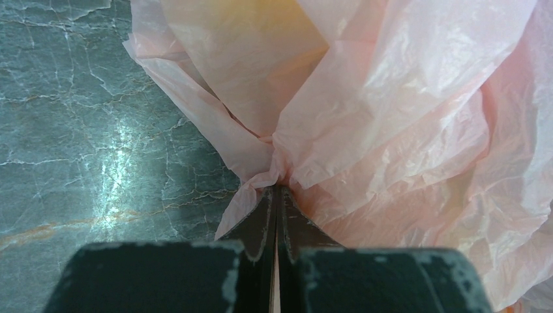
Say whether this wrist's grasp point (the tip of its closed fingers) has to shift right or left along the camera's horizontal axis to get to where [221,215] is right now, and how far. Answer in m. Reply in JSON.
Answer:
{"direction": "left", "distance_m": 0.029}

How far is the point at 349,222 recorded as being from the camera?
0.461 feet

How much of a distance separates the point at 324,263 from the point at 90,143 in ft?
0.42

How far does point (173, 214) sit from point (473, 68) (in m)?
0.14

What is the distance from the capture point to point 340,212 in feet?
0.43

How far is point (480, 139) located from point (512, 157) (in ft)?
0.05

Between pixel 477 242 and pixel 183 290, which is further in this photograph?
pixel 477 242

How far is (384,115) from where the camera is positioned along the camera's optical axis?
0.353ft

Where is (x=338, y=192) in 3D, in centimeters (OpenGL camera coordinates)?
(2.6, -1.6, -12.8)

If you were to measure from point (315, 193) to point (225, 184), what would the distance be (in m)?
0.05

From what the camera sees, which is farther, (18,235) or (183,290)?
(18,235)

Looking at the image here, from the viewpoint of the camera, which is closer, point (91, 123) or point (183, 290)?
point (183, 290)

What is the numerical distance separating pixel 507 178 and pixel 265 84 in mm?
124

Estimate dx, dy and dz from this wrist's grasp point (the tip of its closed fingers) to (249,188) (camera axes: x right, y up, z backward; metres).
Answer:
(-0.013, 0.003, 0.011)

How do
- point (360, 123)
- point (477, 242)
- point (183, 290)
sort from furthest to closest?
point (477, 242) > point (360, 123) > point (183, 290)

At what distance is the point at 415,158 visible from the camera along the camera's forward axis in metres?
0.13

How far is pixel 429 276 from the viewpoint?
1.22 inches

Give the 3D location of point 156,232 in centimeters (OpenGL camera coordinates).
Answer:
(-6.0, -3.6, -13.5)

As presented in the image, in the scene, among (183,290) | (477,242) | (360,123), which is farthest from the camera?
(477,242)

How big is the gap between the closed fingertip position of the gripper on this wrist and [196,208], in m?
0.04

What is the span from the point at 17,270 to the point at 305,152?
5.18 inches

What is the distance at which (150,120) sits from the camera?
0.13 metres

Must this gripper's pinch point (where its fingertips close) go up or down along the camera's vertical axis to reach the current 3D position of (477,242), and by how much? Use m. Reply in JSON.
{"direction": "down", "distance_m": 0.023}

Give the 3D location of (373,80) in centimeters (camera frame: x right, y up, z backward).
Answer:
(3.3, 2.7, -10.0)

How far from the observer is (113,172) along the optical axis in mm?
127

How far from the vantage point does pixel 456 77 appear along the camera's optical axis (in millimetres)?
105

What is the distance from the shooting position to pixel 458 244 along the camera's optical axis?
5.45 inches
